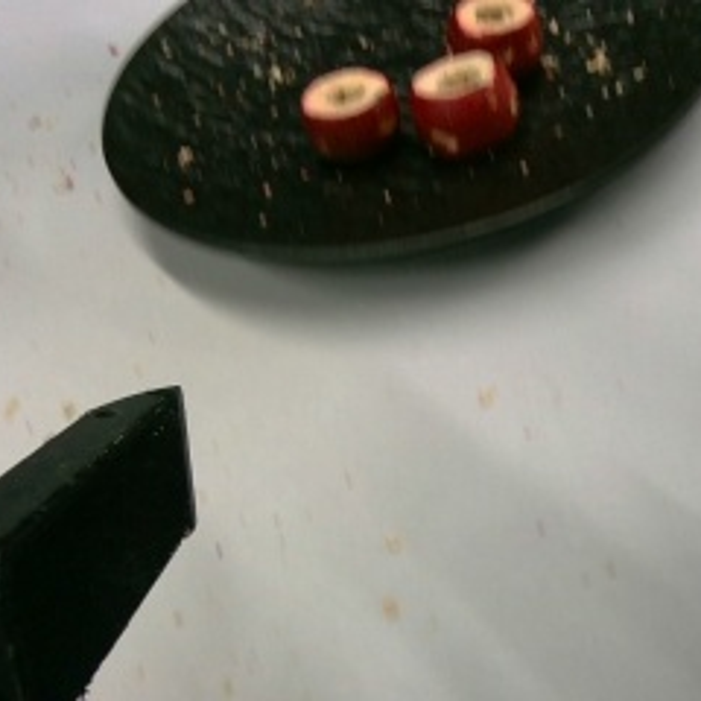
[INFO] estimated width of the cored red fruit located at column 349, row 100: 3 cm.
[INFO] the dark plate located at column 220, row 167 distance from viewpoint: 20 cm.
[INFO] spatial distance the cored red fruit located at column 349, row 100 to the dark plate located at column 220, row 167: 5 cm.
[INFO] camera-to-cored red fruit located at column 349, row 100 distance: 19 cm.
